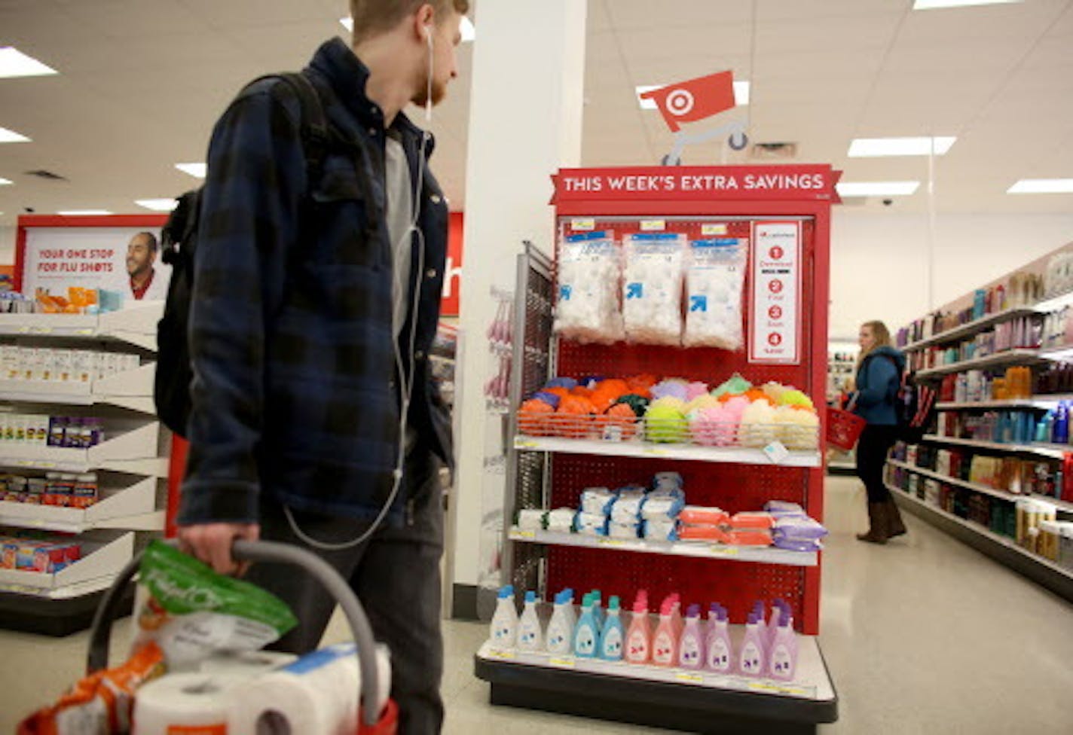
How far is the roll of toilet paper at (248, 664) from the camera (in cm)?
96.7
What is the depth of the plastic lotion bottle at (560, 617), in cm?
280.3
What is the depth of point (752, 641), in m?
2.66
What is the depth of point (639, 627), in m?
2.77
